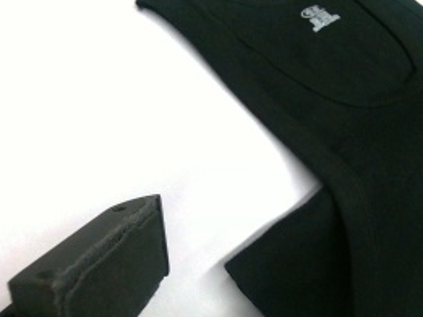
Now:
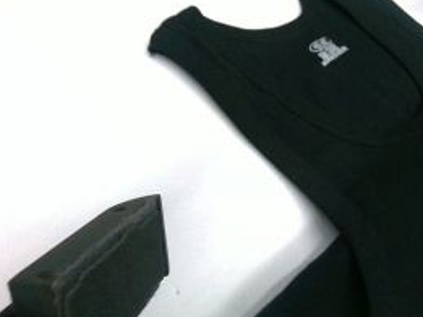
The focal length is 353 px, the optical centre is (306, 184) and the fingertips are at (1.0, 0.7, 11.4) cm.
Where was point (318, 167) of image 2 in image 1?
[304, 123]
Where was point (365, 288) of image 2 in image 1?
[347, 237]
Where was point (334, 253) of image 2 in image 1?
[317, 202]
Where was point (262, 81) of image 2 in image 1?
[251, 41]
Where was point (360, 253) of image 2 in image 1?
[343, 202]
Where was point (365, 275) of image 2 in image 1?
[347, 223]
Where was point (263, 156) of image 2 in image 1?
[248, 109]
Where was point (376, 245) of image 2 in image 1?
[360, 197]
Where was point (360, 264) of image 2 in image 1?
[342, 211]
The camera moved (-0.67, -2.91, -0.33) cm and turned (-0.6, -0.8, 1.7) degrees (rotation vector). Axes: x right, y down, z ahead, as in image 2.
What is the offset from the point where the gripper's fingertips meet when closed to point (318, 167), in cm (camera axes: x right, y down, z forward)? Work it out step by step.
Same point in image 1: (304, 123)
Lens distortion: small
Corrected for the turn = (304, 123) rotated by (0.6, 0.8, -1.7) degrees = (307, 119)
Disparity in y = 119 - 167 = -48 px
Pixels from centre = 119 - 184 = -65 px
Depth = (focal length * move down - pixels from centre * move ahead) / disparity = (353 * (-2.91) - (-65) * (-0.33)) / (-48) = (-1027.23 - 21.45) / (-48) = -1048.68 / (-48) = 21.8 cm
Right of the camera = (x - centre x) * depth / focal length = (318 - 306) * 21.8 / 353 = 0.7 cm
Down from the camera = (y - centre y) * depth / focal length = (167 - 184) * 21.8 / 353 = -1.0 cm
Offset = (right, down, depth) - fingertips = (0.7, -1.0, 21.8) - (1.0, 0.7, 11.4) = (-0.3, -1.7, 10.4) cm
Between the fingers? no
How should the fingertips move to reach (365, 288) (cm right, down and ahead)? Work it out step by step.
Same point in image 1: (347, 237)
Lens distortion: small
Corrected for the turn = (347, 237) rotated by (0.6, 0.8, -1.7) degrees = (353, 232)
Disparity in y = 232 - 288 = -56 px
Pixels from centre = 232 - 184 = 48 px
Depth = (focal length * move down - pixels from centre * move ahead) / disparity = (353 * (-2.91) - 48 * (-0.33)) / (-56) = (-1027.23 - (-15.84)) / (-56) = -1011.39 / (-56) = 18.1 cm
Right of the camera = (x - centre x) * depth / focal length = (365 - 306) * 18.1 / 353 = 3.0 cm
Down from the camera = (y - centre y) * depth / focal length = (288 - 184) * 18.1 / 353 = 5.3 cm
Offset = (right, down, depth) - fingertips = (3.0, 5.3, 18.1) - (1.0, 0.7, 11.4) = (2.0, 4.6, 6.7) cm
Between the fingers? no
